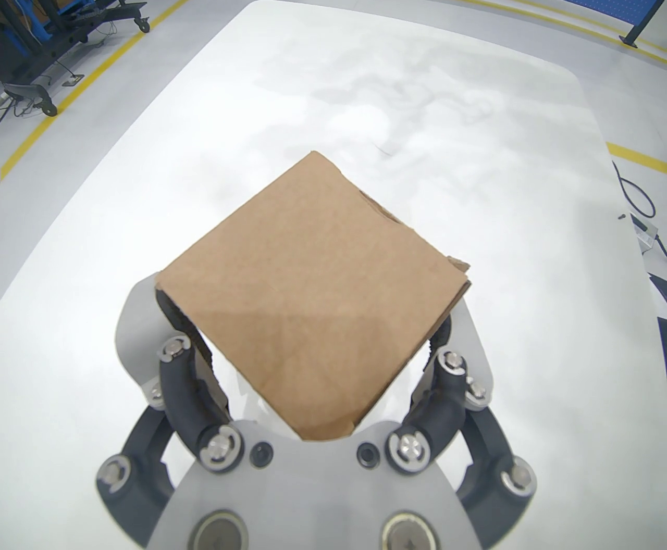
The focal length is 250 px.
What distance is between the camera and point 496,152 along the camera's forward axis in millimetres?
284

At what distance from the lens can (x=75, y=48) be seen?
1.62m

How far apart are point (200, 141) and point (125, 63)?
205.5 cm

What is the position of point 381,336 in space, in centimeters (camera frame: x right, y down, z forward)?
(2.1, 1.9, 8.3)

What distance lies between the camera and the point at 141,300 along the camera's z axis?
0.08 metres

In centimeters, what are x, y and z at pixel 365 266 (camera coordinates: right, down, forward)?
(1.7, -0.5, 9.0)

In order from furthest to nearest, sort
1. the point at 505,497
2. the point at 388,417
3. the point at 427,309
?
the point at 388,417
the point at 427,309
the point at 505,497

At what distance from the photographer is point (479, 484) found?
2.45 inches

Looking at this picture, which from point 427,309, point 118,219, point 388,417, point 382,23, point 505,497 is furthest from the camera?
point 382,23

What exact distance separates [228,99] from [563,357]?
44.5cm

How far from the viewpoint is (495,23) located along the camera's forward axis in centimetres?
167.2

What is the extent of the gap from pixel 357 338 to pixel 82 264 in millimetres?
260

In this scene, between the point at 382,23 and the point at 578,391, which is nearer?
the point at 578,391

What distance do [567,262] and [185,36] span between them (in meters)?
2.46

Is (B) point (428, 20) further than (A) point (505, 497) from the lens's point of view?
Yes

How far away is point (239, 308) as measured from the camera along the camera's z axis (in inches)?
3.18

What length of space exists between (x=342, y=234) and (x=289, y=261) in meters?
0.02

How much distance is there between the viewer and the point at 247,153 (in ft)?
0.88

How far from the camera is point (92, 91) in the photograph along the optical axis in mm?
1354

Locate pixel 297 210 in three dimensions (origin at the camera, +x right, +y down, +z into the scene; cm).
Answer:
(-0.8, -2.7, 9.6)

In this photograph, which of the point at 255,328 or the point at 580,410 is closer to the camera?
the point at 255,328

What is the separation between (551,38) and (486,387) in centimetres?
292.2

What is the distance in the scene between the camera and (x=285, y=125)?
288mm
